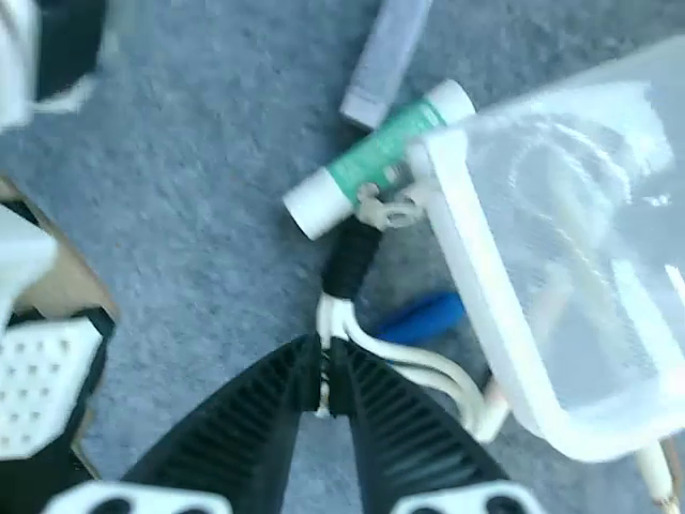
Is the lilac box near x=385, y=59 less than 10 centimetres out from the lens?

nope

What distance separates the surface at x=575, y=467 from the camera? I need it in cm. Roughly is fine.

22 centimetres

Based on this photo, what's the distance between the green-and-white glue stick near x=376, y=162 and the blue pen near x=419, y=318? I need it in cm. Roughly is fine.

7 centimetres

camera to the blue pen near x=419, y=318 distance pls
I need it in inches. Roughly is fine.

8 inches

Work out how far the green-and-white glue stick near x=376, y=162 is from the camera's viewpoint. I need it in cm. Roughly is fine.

19 centimetres

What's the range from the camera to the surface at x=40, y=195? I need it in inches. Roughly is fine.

8 inches

